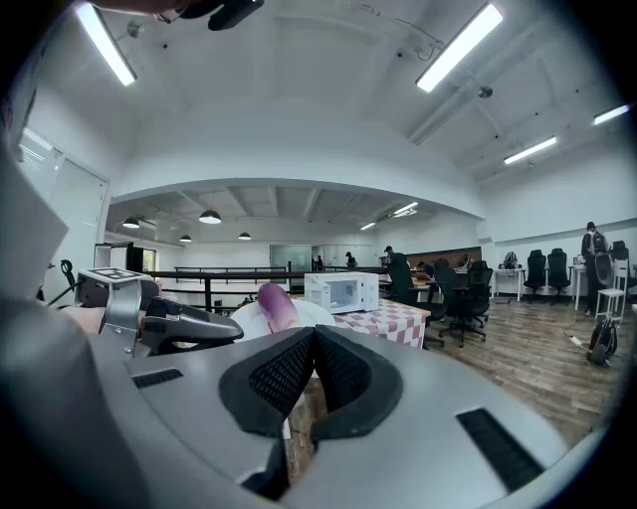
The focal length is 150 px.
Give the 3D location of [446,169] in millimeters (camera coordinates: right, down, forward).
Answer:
(2955, -1860, 2525)

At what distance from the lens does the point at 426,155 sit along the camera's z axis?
2408mm

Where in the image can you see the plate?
(317, 311)

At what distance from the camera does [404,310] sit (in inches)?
35.51

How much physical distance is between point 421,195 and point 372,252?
12.282 ft

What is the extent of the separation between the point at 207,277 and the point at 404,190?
3160 mm

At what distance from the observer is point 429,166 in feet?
7.904

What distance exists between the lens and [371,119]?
2145 millimetres

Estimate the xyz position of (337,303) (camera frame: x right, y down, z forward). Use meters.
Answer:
(0.162, 0.385, 1.066)

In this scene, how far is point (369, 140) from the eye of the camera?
2126 mm

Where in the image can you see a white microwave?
(343, 291)

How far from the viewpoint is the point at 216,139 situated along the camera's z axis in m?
1.628

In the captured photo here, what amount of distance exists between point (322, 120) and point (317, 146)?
57.5cm

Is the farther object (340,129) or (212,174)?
(340,129)

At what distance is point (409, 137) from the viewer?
2283 mm

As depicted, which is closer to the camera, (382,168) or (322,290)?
(322,290)

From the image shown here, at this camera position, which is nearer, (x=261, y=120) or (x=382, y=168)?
(x=261, y=120)

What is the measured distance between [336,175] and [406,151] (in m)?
1.689

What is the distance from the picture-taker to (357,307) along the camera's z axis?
3.178 ft

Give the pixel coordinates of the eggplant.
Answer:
(276, 305)

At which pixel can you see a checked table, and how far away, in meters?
(393,321), 0.752 meters
